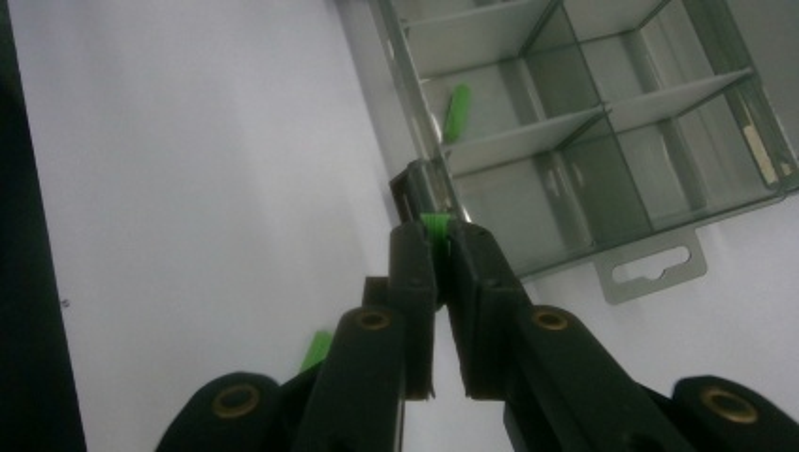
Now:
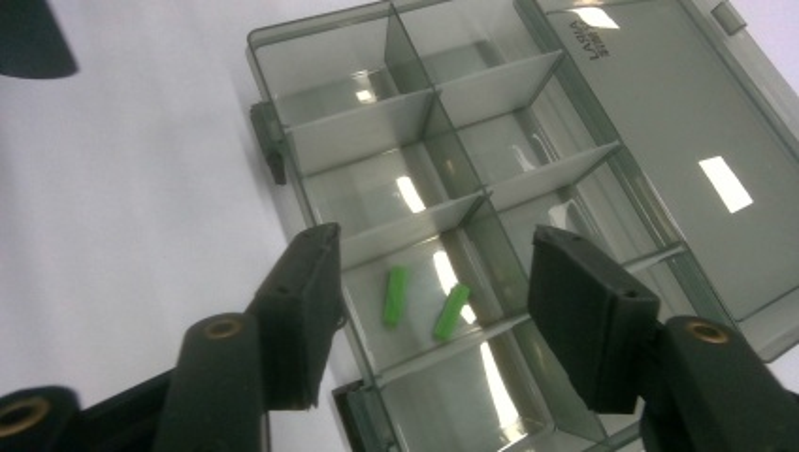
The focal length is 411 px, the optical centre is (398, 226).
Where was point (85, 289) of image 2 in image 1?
[161, 78]
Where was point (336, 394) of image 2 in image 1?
[393, 184]
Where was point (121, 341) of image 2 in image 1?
[195, 128]
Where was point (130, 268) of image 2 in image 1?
[203, 64]
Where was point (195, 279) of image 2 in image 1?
[262, 80]
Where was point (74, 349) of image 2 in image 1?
[153, 130]
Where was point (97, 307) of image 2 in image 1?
[172, 96]
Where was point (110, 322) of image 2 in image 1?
[184, 111]
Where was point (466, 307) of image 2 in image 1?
hidden
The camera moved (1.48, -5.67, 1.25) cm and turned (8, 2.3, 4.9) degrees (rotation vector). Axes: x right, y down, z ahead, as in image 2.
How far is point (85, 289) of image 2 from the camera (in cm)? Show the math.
Same point in image 1: (161, 78)
Lens distortion: small
Corrected for the turn = (161, 78) rotated by (-8, -2.3, -4.9) degrees = (138, 158)
Parallax in y = 158 − 289 = -131 px
Pixels from centre = 158 − 226 = -68 px
Depth = (focal length × move down − pixels from centre × move ahead) / parallax = (411 × (-5.67) − (-68) × 1.25) / (-131) = (-2330.37 − (-85)) / (-131) = -2245.37 / (-131) = 17.1 cm
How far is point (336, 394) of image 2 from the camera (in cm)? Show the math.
Same point in image 1: (393, 184)
Lens distortion: small
Corrected for the turn = (393, 184) rotated by (-8, -2.3, -4.9) degrees = (375, 243)
Parallax in y = 243 − 394 = -151 px
Pixels from centre = 243 − 226 = 17 px
Depth = (focal length × move down − pixels from centre × move ahead) / parallax = (411 × (-5.67) − 17 × 1.25) / (-151) = (-2330.37 − 21.25) / (-151) = -2351.62 / (-151) = 15.6 cm
